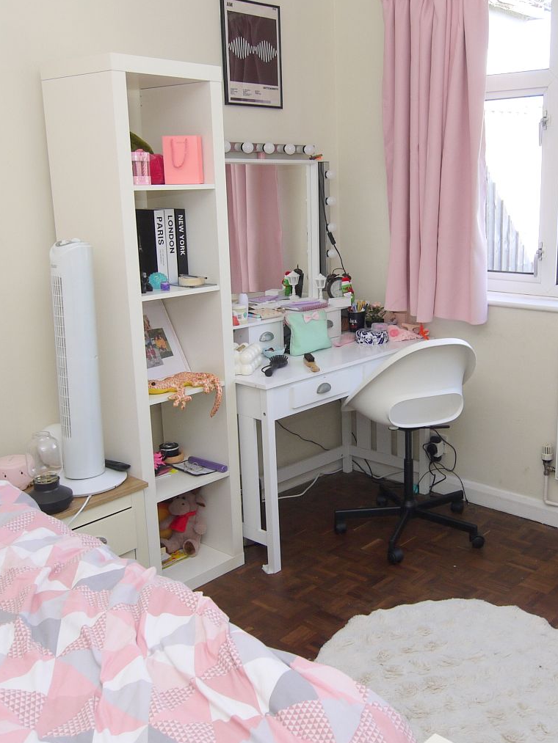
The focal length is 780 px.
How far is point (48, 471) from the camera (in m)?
2.380
